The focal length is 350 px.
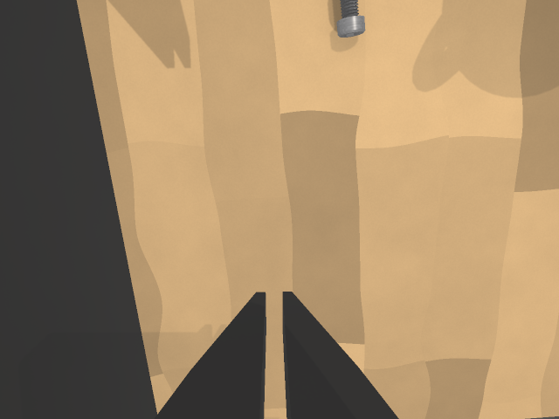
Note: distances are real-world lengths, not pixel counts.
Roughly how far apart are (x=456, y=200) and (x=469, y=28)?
84mm

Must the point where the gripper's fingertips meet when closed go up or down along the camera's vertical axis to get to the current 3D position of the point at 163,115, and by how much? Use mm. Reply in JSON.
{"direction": "up", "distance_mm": 77}

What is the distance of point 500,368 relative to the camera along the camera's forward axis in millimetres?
218

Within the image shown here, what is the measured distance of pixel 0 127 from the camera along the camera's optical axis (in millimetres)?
173

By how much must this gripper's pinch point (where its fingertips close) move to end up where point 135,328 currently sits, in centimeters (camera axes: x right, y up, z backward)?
(-8.3, -3.9, -9.8)

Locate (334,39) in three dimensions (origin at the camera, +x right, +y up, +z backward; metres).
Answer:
(0.026, 0.081, -0.165)

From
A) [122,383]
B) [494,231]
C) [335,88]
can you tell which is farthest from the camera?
[122,383]

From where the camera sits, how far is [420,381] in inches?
8.61

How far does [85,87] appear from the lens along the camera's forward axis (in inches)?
6.64

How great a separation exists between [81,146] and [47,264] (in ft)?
0.231

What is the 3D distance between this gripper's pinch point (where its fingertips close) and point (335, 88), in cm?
11.5

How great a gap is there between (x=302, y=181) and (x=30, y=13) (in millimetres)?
149

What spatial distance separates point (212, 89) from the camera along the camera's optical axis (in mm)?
170

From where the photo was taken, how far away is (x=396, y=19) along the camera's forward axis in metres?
0.164

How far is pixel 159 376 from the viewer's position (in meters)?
0.213

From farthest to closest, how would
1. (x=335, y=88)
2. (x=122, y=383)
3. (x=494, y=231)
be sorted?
(x=122, y=383) → (x=494, y=231) → (x=335, y=88)

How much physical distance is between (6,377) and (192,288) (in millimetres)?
130

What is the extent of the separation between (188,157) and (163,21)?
0.063 metres

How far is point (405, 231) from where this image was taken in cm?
19.2

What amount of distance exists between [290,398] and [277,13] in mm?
160

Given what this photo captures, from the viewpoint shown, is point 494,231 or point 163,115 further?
point 494,231

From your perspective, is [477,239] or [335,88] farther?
[477,239]

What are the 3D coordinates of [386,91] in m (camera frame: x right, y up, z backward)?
(0.053, 0.058, -0.172)

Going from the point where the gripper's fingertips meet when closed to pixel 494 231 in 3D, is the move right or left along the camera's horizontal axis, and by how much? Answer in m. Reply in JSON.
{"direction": "right", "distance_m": 0.121}

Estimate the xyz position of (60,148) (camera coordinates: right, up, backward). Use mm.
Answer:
(-110, 31, -176)

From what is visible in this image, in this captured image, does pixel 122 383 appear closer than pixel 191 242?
No

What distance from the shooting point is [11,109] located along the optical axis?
171 millimetres
